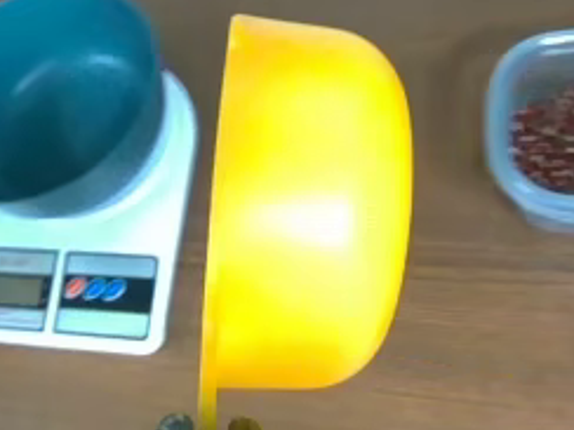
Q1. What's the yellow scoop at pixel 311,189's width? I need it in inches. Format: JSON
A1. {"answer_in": 1.1}

